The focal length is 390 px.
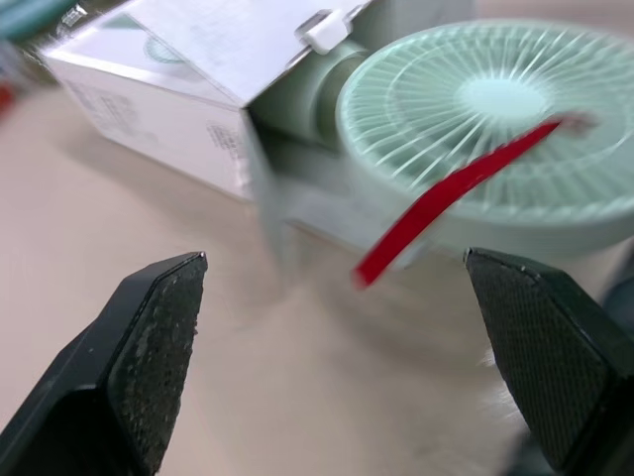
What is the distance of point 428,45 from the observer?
19.8cm

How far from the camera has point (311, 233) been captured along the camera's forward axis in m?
0.237

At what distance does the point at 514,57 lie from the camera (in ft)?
0.602

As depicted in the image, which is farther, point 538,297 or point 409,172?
point 409,172

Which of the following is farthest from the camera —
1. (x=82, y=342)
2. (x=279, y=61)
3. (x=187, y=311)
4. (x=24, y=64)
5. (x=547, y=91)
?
(x=24, y=64)

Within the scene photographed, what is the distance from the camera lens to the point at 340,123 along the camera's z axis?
0.569ft

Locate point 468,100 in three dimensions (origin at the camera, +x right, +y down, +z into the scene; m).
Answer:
(0.065, -0.058, 0.168)

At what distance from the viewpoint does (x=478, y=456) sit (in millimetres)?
143

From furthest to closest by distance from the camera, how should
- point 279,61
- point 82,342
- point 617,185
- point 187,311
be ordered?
point 279,61 > point 617,185 > point 187,311 > point 82,342

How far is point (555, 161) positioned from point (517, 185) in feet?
0.061

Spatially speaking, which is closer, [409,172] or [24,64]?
[409,172]

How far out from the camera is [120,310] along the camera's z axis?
0.065 metres

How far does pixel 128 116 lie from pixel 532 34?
27.4 cm

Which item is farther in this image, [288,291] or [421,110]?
[288,291]

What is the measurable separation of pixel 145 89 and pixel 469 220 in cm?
21.6

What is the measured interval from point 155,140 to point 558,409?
11.91 inches

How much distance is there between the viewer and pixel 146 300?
2.66 inches

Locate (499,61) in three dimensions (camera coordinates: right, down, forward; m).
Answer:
(0.086, -0.082, 0.183)

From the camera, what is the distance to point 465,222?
13.3cm

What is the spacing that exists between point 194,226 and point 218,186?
0.038 m

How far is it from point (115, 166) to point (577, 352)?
363 millimetres

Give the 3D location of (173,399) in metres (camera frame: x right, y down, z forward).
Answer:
(-0.028, 0.032, 0.075)

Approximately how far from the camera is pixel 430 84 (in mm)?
180
